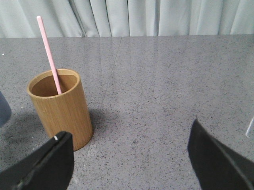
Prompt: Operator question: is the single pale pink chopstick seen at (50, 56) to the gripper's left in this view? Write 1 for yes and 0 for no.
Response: 1

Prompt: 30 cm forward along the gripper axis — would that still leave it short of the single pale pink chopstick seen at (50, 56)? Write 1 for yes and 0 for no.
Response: 0

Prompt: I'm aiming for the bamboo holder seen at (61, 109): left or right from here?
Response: Left, no doubt.

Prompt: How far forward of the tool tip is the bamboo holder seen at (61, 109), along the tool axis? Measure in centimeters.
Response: 17.0 cm along the approach axis.

